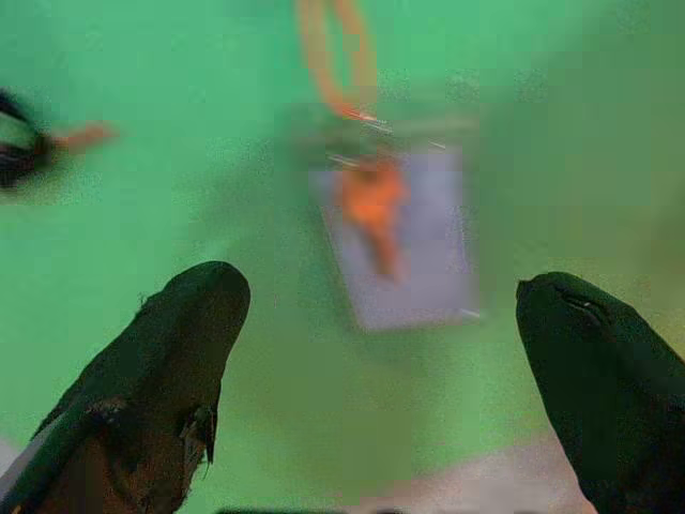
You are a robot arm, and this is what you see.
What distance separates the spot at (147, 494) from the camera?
62 millimeters.

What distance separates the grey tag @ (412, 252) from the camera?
152 millimeters.

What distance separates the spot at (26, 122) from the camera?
118 millimeters.

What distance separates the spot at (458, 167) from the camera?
139 millimeters.

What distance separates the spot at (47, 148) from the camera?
122 millimeters.

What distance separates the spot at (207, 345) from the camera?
78 millimeters.

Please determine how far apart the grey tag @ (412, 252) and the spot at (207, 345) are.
90 millimeters.

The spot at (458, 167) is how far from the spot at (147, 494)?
118 millimeters.

